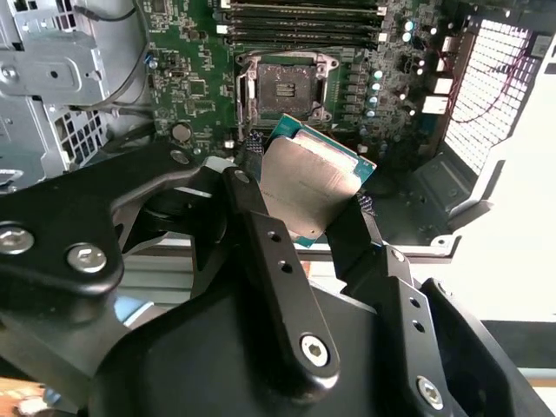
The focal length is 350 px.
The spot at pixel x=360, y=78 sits 35 cm from the camera.
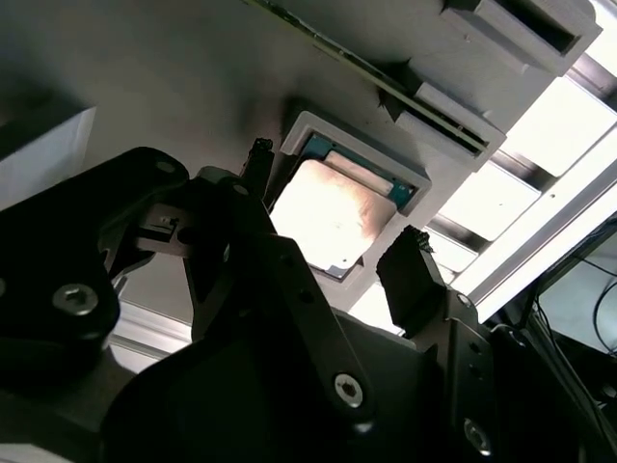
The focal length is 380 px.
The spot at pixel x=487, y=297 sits 21 cm from the camera.
